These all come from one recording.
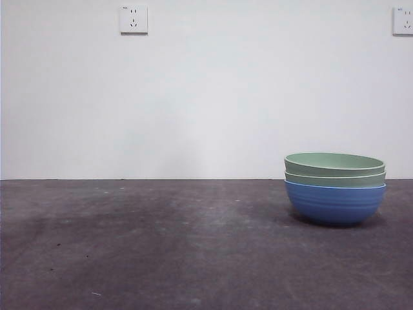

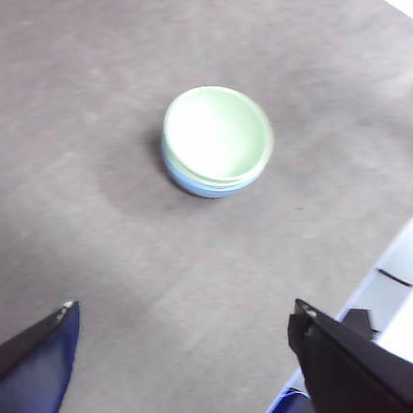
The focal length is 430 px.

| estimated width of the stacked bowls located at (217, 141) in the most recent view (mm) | 152 |
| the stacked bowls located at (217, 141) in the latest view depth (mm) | 625 |
